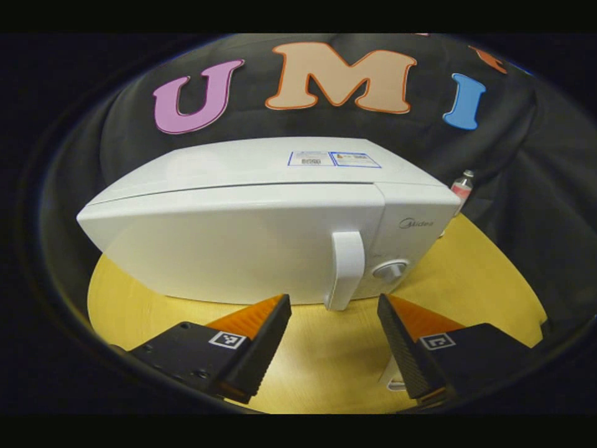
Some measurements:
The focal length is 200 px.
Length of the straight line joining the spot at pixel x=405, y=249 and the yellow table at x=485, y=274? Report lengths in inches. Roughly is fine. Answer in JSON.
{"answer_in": 14}
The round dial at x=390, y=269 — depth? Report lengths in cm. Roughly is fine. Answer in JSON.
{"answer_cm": 20}
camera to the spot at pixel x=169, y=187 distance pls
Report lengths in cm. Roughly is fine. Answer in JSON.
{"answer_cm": 17}
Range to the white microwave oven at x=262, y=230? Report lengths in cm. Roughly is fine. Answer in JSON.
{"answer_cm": 16}
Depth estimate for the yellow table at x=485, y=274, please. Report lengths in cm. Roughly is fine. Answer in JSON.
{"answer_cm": 28}
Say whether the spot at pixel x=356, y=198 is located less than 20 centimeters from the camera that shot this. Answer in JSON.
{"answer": true}
